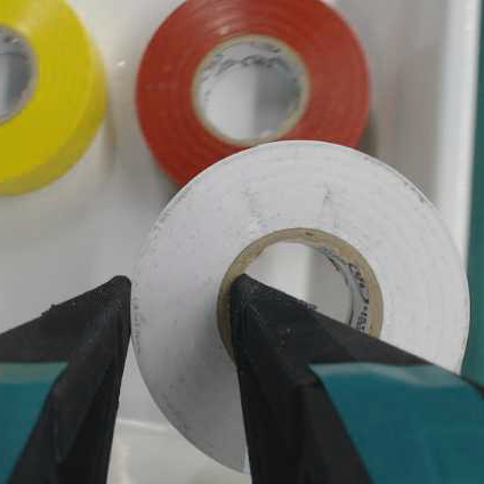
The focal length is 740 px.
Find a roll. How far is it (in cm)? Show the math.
Location: (293, 193)
Edges: (137, 361), (441, 218)
Span in the image = √((441 - 137)² + (361 - 218)²) = 336 px
Actual span ≈ 7.0 cm
Depth = focal length · actual span / span in the image = 740 · 7.0 / 336 = 15.4 cm
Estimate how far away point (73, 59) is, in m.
0.247
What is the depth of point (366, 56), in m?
0.251
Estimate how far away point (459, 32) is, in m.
0.208
